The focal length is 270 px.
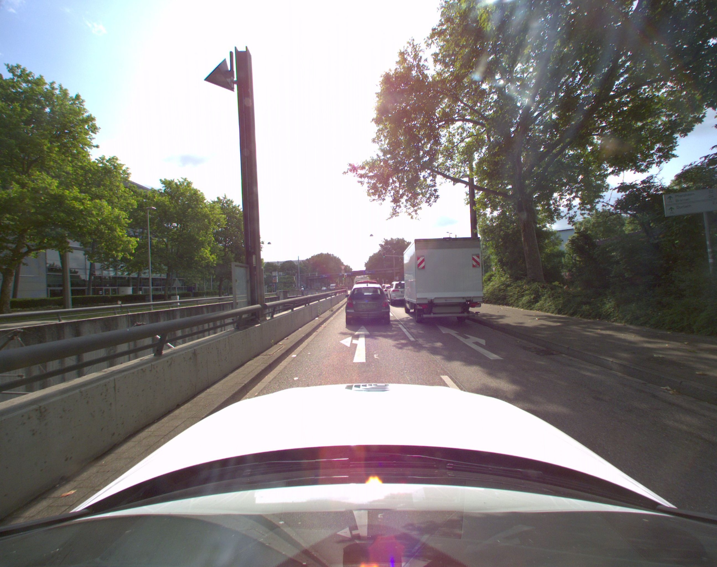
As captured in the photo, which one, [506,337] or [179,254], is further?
[179,254]

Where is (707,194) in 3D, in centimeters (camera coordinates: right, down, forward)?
(834, -208, 650)

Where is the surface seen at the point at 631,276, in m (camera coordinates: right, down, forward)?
(8.98, -0.17, 9.00)

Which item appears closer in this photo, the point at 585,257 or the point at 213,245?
the point at 585,257

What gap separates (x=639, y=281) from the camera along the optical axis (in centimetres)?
850

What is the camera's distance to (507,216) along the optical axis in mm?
17129

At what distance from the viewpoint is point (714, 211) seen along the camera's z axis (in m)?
6.28

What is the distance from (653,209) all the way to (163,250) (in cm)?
3922

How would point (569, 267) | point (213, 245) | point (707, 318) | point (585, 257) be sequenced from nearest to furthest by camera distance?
point (707, 318)
point (585, 257)
point (569, 267)
point (213, 245)

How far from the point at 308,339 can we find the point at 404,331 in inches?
123

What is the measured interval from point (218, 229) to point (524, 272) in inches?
1661

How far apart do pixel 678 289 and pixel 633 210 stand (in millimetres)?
2806

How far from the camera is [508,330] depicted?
8100 millimetres

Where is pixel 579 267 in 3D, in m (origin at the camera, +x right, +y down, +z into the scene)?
(8.44, -0.56, 10.48)

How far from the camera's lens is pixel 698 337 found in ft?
18.8

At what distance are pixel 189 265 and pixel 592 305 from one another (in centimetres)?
4274

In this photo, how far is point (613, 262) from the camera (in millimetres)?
8684

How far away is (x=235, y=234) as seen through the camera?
42059 mm

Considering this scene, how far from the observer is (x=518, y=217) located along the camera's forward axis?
14607 millimetres

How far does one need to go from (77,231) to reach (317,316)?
728 inches

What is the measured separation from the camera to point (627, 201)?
785 cm

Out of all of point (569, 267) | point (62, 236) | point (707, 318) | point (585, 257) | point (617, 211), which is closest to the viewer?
point (707, 318)
